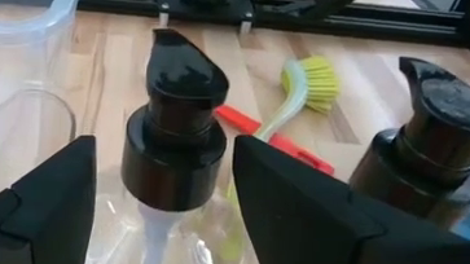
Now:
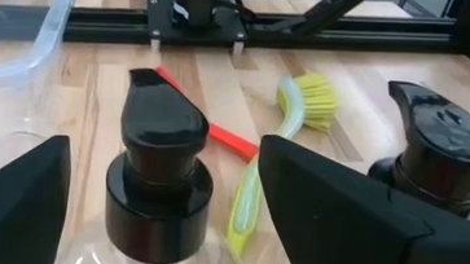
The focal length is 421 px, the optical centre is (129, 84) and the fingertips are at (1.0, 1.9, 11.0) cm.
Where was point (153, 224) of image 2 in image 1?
[167, 172]
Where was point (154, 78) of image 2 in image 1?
[177, 38]
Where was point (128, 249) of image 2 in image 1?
[142, 194]
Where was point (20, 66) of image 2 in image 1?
[36, 24]
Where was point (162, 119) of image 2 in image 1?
[185, 74]
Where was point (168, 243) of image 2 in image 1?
[180, 192]
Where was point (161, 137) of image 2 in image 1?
[184, 90]
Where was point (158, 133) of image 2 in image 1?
[182, 85]
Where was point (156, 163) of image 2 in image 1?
[175, 114]
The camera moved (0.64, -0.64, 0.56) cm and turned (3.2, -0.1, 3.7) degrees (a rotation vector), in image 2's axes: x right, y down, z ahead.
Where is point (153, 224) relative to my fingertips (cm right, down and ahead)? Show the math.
Match in image 1: (167, 172)
Lens distortion: small
Without the rotation = (167, 172) rotated by (-3.2, 0.1, -3.7) degrees = (175, 194)
Shift in y = 194 - 224 = -30 px
Pixels from centre = 194 - 84 = 110 px
Depth = (focal length * move down - pixels from centre * move ahead) / shift = (421 * (-0.64) - 110 * 0.56) / (-30) = (-269.44 - 61.6) / (-30) = -331.04 / (-30) = 11.0 cm
Right of the camera = (x - centre x) * depth / focal length = (153 - 129) * 11.0 / 421 = 0.6 cm
Down from the camera = (y - centre y) * depth / focal length = (224 - 84) * 11.0 / 421 = 3.7 cm
From the fingertips = (right, down, depth) - fingertips = (0.6, 3.7, 11.0) - (1.0, 1.9, 11.0) = (-0.4, 1.8, 0.0) cm
Would closing now pinch that exact spot? maybe
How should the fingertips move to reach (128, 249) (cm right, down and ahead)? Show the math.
Match in image 1: (142, 194)
Lens distortion: small
Without the rotation = (142, 194) rotated by (-3.2, 0.1, -3.7) degrees = (151, 218)
Shift in y = 218 - 249 = -31 px
Pixels from centre = 218 - 84 = 134 px
Depth = (focal length * move down - pixels from centre * move ahead) / shift = (421 * (-0.64) - 134 * 0.56) / (-31) = (-269.44 - 75.04) / (-31) = -344.48 / (-31) = 11.1 cm
Right of the camera = (x - centre x) * depth / focal length = (128 - 129) * 11.1 / 421 = 0.0 cm
Down from the camera = (y - centre y) * depth / focal length = (249 - 84) * 11.1 / 421 = 4.4 cm
From the fingertips = (right, down, depth) - fingertips = (0.0, 4.4, 11.1) - (1.0, 1.9, 11.0) = (-1.0, 2.5, 0.1) cm
Would closing now pinch that exact spot? no
